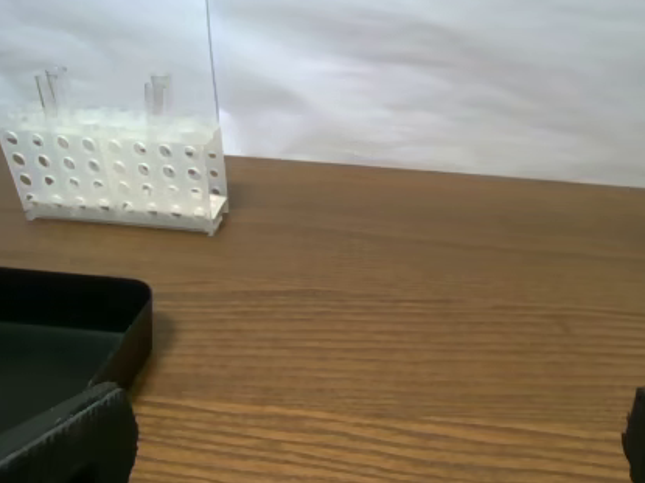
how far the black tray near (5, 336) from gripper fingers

34.9 centimetres

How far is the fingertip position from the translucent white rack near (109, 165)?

42.8 centimetres

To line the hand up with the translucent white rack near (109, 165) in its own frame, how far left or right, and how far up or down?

left 24.0 centimetres, down 6.1 centimetres

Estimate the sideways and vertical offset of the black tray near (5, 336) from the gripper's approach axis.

left 25.5 centimetres, down 13.2 centimetres

